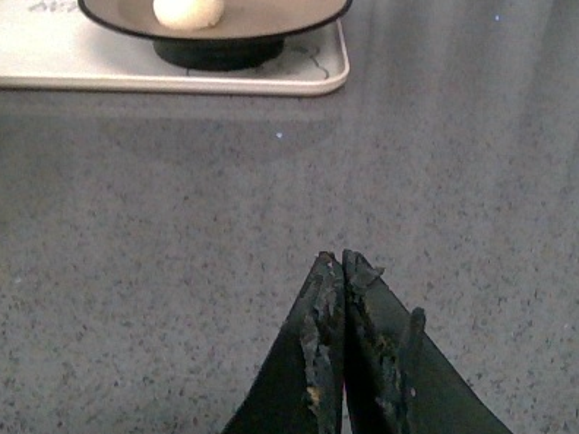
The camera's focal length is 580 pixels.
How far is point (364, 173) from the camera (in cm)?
35.4
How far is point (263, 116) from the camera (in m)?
0.416
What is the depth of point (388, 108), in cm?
42.8
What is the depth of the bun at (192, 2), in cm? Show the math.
Actual span ≈ 6.0 cm
Edges: (152, 2), (224, 2)
Apparent span = 224 − 152 = 72 px
Distance = focal length × actual span ÷ apparent span = 580 × 6.0 ÷ 72 = 48.3 cm
